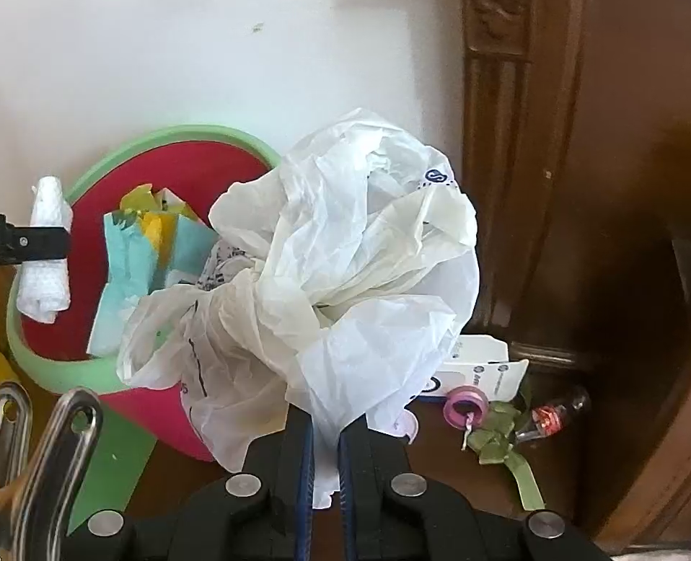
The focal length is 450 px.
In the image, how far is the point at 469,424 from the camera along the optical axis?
16.06 inches

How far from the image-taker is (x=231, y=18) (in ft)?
0.871

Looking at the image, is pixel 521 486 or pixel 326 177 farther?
pixel 521 486

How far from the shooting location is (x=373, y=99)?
11.64 inches

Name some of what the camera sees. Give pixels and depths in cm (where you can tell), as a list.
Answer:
- paper towel [45,270]
- green ribbon [515,462]: 37.0 cm
- brown nightstand [558,448]: 38.5 cm
- white carton [480,372]: 38.8 cm
- crumpled white plastic bag [349,269]: 12.2 cm
- dark carved wooden headboard [652,124]: 21.0 cm

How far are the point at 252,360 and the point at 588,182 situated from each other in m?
0.244

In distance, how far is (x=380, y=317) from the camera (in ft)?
0.366

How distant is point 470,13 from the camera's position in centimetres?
18.3

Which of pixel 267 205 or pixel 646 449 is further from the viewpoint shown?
pixel 646 449

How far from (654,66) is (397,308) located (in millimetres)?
216

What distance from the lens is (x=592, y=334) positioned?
0.379 metres

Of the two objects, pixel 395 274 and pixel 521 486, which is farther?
pixel 521 486

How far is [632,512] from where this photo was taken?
0.273m

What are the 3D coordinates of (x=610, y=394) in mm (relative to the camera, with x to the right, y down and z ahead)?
(246, 104, 350)

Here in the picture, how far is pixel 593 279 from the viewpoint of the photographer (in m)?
0.323

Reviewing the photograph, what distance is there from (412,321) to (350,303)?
0.018 metres

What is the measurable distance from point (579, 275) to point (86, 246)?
413 millimetres

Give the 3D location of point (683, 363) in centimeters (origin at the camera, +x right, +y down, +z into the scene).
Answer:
(22.4, 5.4, 22.7)
